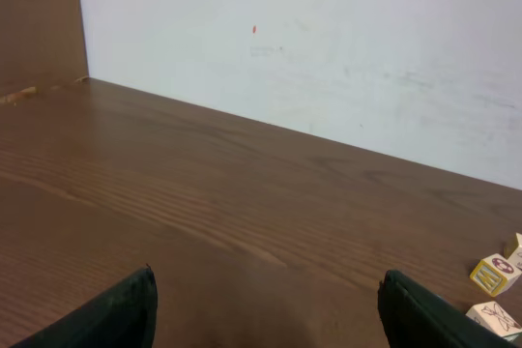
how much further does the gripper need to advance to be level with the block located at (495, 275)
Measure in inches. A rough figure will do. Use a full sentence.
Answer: Only counting the approach direction, the block located at (495, 275) is forward of the fingertip plane by 7 in.
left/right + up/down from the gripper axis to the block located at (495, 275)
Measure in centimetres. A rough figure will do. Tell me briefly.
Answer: You'd move 24 cm to the right and 17 cm down.
